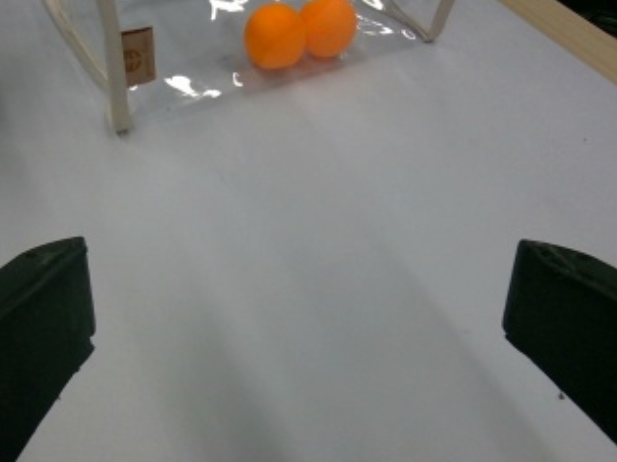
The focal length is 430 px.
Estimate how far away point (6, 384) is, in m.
0.060
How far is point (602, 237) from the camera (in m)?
0.238
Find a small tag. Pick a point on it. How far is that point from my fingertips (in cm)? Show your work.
Where the fingertips would meet: pixel (295, 251), depth ~ 11.2 cm
Small tag: pixel (140, 57), depth ~ 22.0 cm
Forward = object depth - fingertip depth = 22.0 - 11.2 = 10.8 cm
Right of the fingertips ~ -7.2 cm
Down from the fingertips ~ -9.4 cm
Total distance = sqrt(forward**2 + right**2 + down**2) = sqrt(10.8**2 + (-7.2)**2 + (-9.4)**2) = 16.0 cm
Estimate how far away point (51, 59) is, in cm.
28.4
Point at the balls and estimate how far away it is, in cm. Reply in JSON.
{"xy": [298, 32], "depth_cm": 26.7}
